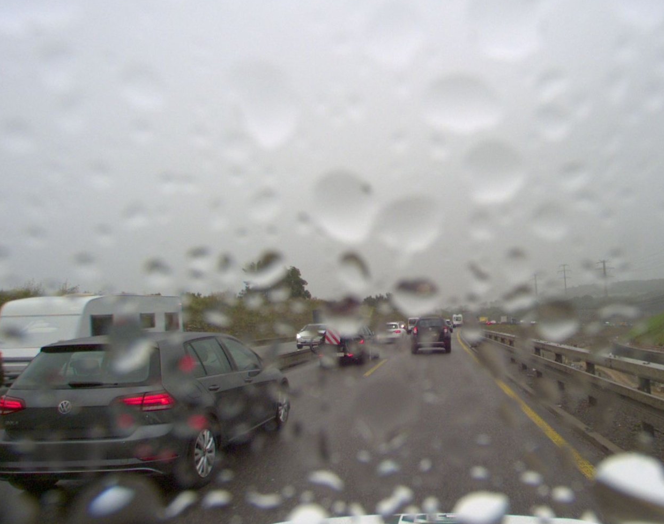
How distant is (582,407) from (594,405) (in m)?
0.18

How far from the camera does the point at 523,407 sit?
7.92 metres

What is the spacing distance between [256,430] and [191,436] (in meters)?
2.50

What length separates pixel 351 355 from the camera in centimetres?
1656

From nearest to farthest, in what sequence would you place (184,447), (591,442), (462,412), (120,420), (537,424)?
1. (120,420)
2. (184,447)
3. (591,442)
4. (537,424)
5. (462,412)

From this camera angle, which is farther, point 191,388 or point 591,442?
point 591,442

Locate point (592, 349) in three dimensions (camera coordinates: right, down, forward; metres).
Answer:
(3.98, 1.30, 7.28)

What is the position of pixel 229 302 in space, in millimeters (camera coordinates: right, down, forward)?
(-11253, 4790, 62778)

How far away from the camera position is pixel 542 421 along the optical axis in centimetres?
673

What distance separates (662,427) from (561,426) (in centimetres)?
311

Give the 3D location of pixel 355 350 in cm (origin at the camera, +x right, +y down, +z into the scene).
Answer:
(86, 290, 1707)

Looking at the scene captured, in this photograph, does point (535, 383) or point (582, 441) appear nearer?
point (582, 441)

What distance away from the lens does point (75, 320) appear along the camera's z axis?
15.6 m

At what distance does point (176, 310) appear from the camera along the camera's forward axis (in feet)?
63.4

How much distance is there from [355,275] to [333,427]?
1000cm

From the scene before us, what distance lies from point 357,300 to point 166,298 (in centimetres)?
661

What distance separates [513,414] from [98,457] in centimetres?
565

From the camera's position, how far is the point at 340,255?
17099 mm

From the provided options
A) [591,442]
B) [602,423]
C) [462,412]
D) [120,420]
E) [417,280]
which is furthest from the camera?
[417,280]

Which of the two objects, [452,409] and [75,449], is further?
[452,409]

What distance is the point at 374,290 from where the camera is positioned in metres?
17.1

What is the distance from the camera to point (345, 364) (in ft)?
55.3

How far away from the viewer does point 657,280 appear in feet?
12.2
